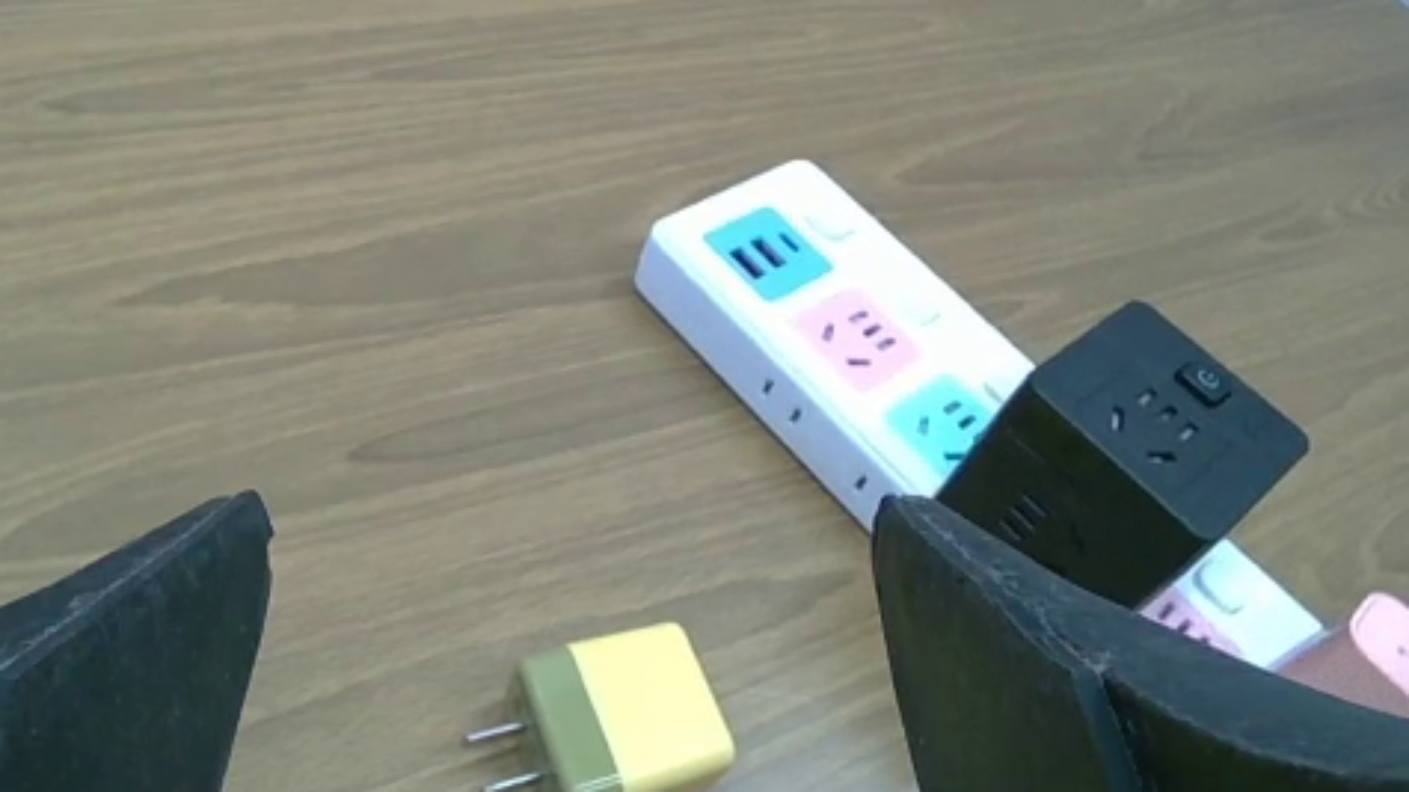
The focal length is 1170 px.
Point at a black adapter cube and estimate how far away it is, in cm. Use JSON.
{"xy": [1131, 449], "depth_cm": 27.9}
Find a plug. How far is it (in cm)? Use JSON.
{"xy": [618, 728], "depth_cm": 27.3}
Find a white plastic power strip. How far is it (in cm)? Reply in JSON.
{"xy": [867, 366], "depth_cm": 36.0}
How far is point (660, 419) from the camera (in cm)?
36.7
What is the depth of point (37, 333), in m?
0.336
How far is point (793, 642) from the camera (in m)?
0.329
